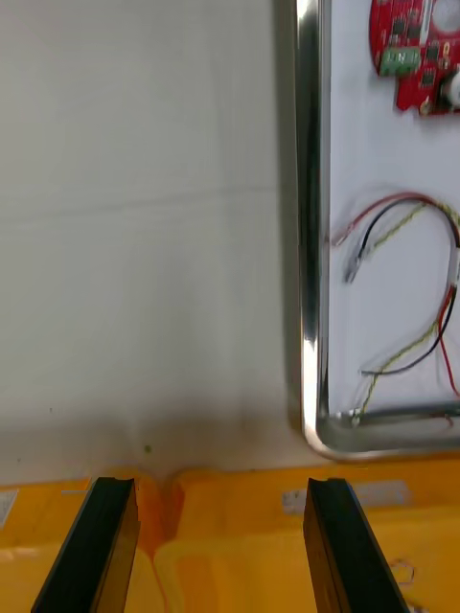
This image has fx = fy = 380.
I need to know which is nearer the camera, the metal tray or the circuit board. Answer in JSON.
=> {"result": "circuit board"}
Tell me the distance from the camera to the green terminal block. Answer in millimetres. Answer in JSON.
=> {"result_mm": 188}
